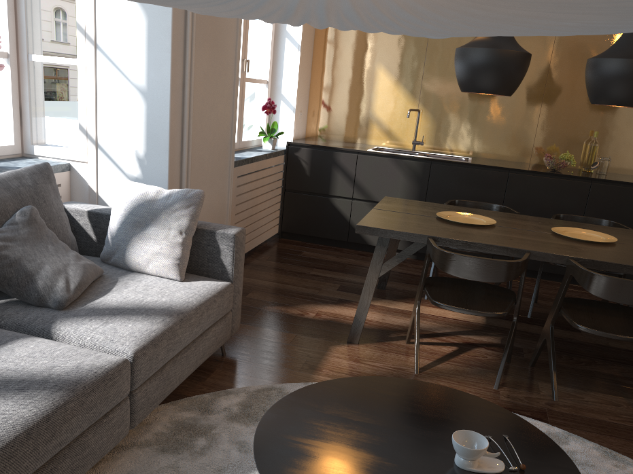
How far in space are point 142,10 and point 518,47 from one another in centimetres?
199

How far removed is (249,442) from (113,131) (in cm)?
198

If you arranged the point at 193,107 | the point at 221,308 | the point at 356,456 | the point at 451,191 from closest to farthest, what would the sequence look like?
the point at 356,456
the point at 221,308
the point at 193,107
the point at 451,191

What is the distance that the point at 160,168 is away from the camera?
3371mm

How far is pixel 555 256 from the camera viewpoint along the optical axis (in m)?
3.02

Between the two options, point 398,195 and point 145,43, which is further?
point 398,195

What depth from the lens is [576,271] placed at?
2.88 m

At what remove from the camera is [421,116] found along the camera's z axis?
18.8ft

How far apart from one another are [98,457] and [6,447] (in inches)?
18.3

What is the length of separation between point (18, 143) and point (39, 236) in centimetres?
125

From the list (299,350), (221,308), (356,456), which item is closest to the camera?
(356,456)

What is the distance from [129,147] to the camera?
11.1 feet

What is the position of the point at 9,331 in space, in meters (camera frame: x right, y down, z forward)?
(-1.11, 0.34, 2.13)

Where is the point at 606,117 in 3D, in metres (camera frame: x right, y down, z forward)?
(2.51, -1.04, 5.35)

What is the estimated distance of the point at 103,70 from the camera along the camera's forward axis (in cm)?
334

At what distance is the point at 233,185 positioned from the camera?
14.2ft

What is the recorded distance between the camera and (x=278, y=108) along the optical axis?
5.57 metres

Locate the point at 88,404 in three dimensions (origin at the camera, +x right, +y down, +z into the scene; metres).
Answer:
(-0.71, 0.52, 1.82)

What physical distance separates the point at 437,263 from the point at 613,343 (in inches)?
63.7

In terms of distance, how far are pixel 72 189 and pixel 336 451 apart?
8.71 ft

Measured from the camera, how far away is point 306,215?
17.9ft

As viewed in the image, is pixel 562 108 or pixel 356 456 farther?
pixel 562 108

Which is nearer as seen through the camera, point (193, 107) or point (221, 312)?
point (221, 312)
